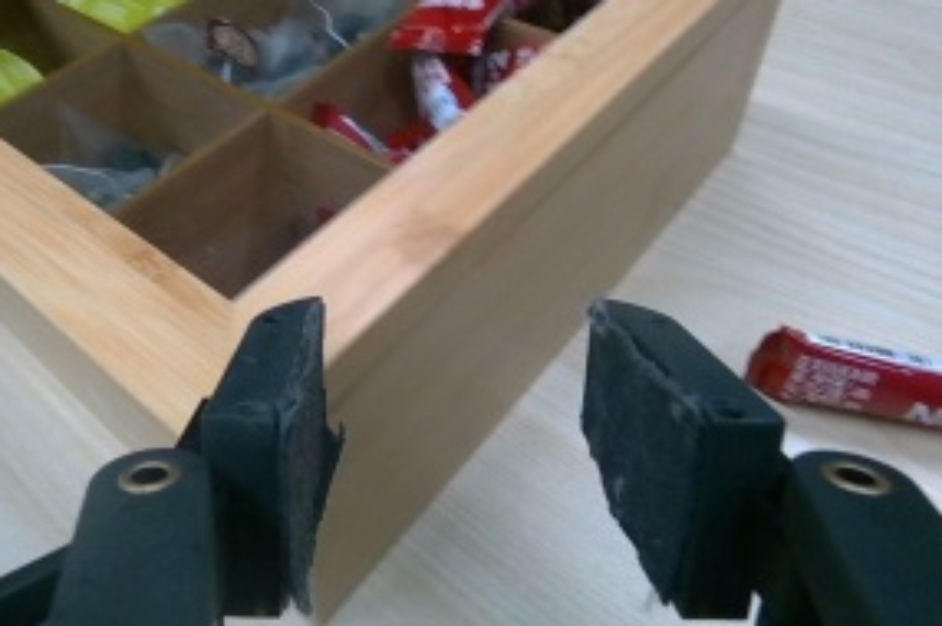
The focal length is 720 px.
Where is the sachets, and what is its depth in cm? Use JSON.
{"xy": [917, 383], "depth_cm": 18.0}
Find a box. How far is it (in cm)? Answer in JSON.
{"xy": [489, 268], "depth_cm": 15.2}
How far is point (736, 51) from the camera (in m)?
0.218
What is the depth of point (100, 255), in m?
0.142
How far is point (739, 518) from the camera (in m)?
0.071
